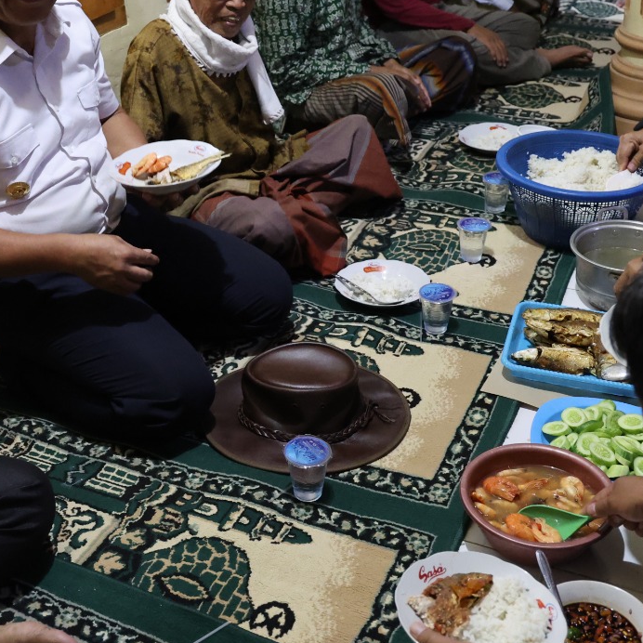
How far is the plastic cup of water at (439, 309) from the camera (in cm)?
321.3
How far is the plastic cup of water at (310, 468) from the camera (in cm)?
254.5
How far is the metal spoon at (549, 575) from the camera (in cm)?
200.8
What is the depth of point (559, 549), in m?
2.303
